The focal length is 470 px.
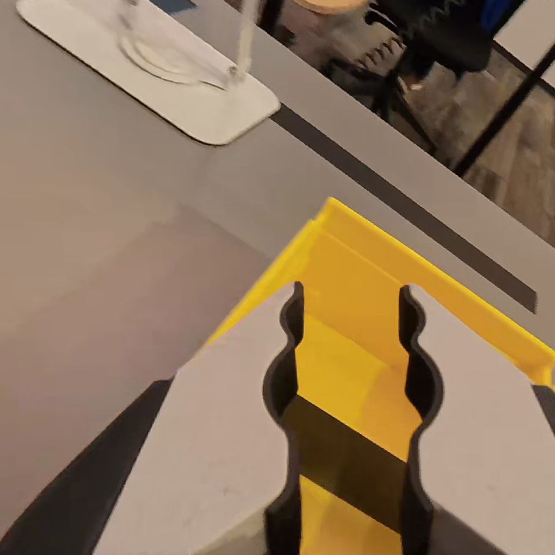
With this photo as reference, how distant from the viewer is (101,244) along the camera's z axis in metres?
0.38

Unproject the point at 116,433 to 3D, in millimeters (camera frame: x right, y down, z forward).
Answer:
(-27, 28, 84)

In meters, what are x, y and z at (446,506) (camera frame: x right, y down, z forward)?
(0.025, 0.034, 0.063)

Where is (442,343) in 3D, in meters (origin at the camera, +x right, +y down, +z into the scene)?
(0.037, 0.015, 0.100)

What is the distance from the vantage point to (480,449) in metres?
0.07

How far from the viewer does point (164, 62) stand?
553 millimetres

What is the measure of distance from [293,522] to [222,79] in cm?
57.3

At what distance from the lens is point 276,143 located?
1.821 feet

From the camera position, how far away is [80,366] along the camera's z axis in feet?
1.02

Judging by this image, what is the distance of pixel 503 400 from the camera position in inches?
3.21

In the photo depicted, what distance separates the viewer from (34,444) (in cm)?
27.2

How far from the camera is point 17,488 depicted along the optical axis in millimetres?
255

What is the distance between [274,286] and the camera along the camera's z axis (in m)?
0.29
